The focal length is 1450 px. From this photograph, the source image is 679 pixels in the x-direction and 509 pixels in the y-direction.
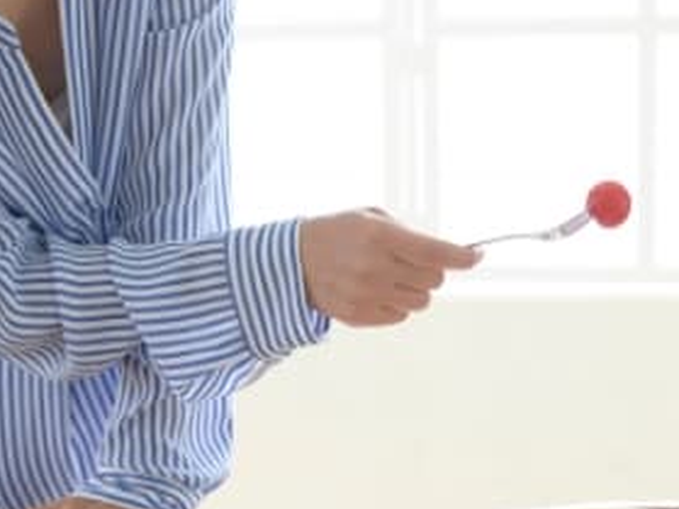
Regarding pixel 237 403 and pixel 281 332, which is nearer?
pixel 281 332

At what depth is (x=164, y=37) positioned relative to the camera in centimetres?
124

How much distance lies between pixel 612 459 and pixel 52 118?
215 centimetres

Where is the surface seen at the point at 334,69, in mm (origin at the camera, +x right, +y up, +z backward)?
(-10, 426, -3375)

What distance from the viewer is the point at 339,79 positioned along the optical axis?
338cm

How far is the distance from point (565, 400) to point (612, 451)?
150 millimetres

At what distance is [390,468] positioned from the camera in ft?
10.6

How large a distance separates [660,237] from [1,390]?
7.24 ft

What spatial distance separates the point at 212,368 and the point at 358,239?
0.54 feet

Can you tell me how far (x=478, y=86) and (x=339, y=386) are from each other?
75cm

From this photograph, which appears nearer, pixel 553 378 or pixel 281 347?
pixel 281 347

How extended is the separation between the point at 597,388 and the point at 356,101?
0.87 meters

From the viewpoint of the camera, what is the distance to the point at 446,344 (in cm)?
317

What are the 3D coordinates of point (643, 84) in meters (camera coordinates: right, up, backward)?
(0.67, 0.38, -3.17)

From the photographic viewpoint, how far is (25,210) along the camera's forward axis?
1.21 m

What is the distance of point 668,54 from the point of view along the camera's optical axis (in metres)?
3.18

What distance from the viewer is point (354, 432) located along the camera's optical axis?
3245mm

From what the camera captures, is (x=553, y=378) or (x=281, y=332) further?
(x=553, y=378)

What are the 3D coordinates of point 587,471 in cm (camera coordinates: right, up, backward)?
(54, -47, -313)

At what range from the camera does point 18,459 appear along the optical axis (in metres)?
1.30

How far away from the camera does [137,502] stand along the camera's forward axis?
3.79 feet
